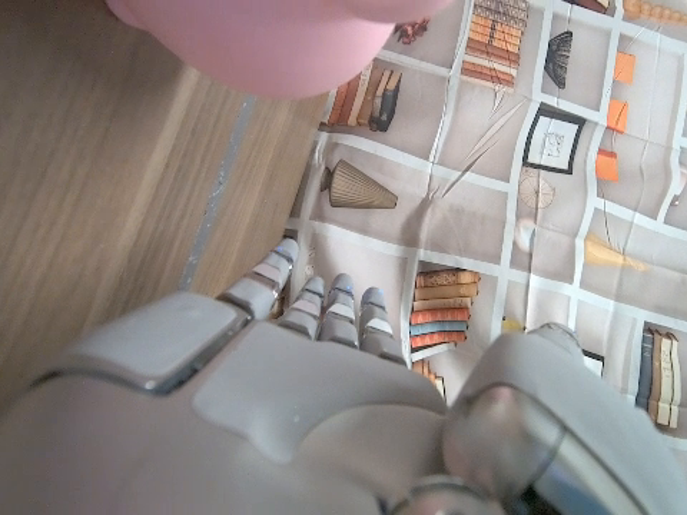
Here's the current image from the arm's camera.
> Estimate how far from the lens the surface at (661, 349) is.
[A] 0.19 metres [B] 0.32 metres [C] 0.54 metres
C
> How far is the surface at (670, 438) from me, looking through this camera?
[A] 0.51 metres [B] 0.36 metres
A
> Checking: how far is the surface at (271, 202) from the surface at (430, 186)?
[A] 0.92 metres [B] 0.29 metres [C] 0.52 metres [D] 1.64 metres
B
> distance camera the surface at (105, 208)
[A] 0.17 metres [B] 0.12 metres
A
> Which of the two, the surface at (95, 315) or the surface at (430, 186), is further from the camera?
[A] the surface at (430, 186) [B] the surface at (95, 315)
A
